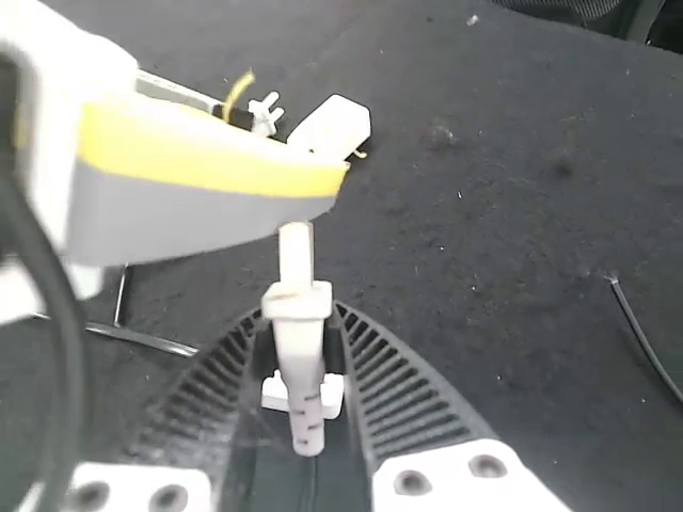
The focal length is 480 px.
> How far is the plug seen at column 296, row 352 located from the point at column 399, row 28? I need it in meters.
0.348 metres
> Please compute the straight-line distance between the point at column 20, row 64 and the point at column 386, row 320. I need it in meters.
0.191 metres
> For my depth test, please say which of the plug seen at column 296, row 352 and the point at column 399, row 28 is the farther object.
the point at column 399, row 28
